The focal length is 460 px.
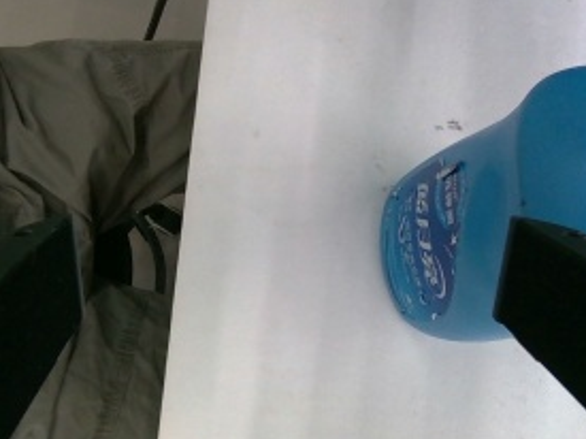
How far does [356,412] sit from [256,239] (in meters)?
0.114

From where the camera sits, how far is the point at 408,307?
25.7 centimetres

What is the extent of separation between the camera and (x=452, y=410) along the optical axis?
0.895ft

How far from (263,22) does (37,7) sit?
3.111 ft

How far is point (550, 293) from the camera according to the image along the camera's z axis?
8.9 centimetres

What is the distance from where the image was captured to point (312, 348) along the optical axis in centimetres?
27.4

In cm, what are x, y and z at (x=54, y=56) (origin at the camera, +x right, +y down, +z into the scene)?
(-22.0, -15.1, 40.2)

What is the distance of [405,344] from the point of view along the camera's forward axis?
0.910 ft

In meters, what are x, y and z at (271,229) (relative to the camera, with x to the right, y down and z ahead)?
(-0.014, 0.006, 0.284)

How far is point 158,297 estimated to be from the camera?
1.423 ft

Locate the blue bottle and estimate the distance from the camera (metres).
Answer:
[476,231], 0.167 metres

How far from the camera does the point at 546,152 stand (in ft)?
0.411

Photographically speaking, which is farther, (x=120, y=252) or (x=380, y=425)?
(x=120, y=252)

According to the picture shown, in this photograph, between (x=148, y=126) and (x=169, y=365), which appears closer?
(x=169, y=365)

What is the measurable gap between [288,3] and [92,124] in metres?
0.204

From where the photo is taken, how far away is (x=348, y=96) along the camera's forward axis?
300 millimetres

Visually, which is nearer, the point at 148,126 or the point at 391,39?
the point at 391,39

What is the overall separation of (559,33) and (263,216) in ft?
0.741
